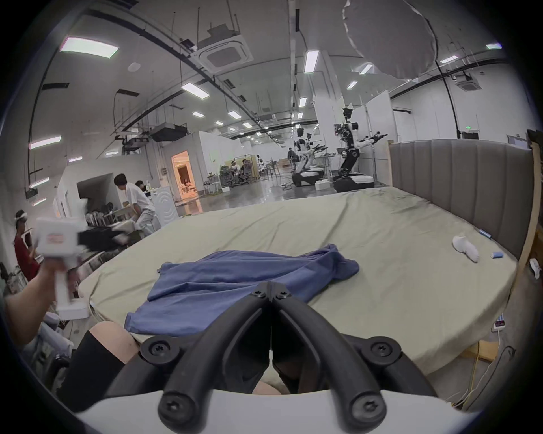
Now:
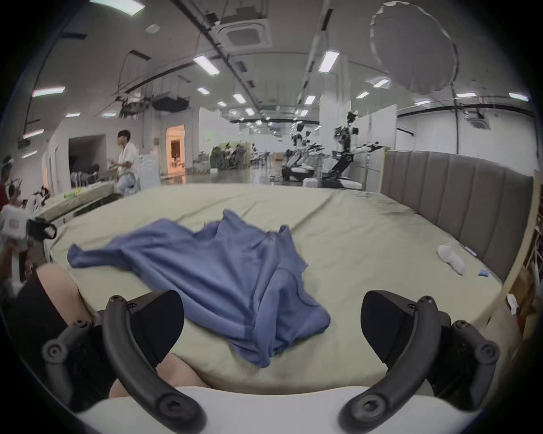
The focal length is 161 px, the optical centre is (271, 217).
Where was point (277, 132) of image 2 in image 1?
[278, 139]
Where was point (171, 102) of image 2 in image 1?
[169, 131]
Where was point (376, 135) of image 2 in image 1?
[375, 122]
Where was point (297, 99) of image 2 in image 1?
[290, 103]
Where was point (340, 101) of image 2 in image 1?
[332, 96]
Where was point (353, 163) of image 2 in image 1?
[360, 156]
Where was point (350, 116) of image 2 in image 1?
[346, 112]
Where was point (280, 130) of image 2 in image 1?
[281, 136]
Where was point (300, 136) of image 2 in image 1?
[303, 141]
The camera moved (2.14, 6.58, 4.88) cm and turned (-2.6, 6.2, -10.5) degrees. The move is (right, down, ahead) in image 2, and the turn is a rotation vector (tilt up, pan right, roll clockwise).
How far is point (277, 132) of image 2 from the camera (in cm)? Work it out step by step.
Same point in image 1: (278, 139)
Lens distortion: too large to triangulate
Depth by eye ≈ 722.1 cm
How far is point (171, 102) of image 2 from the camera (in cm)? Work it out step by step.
Same point in image 1: (169, 131)
Lens distortion: too large to triangulate
Depth by eye ≈ 478.0 cm
